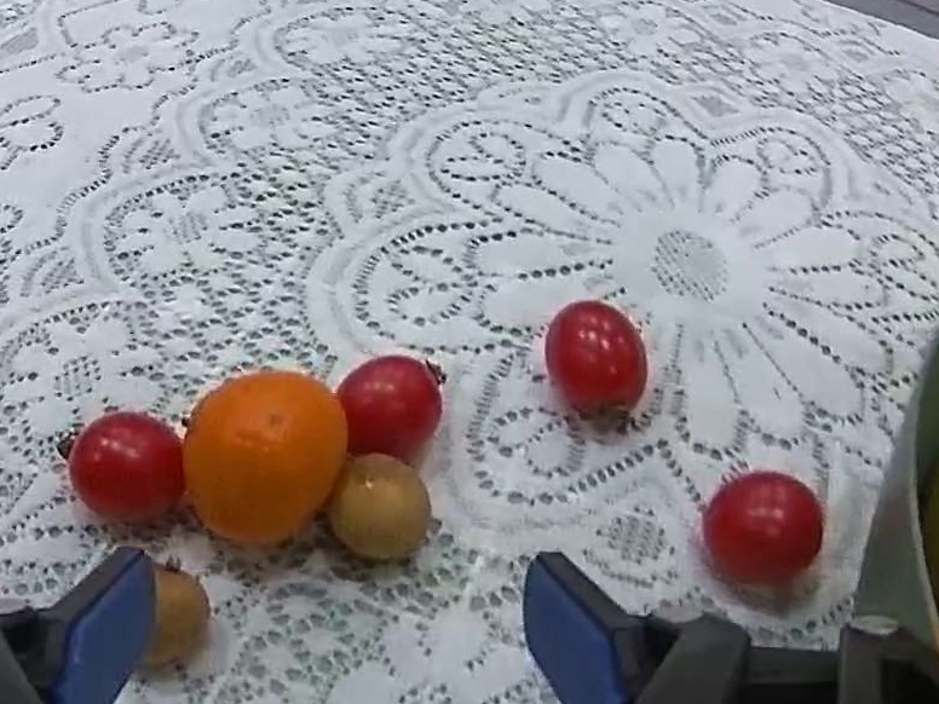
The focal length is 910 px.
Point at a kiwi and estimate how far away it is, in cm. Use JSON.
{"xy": [379, 508], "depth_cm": 21.7}
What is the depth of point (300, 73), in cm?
38.9
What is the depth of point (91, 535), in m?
0.24
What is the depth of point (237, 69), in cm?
39.5
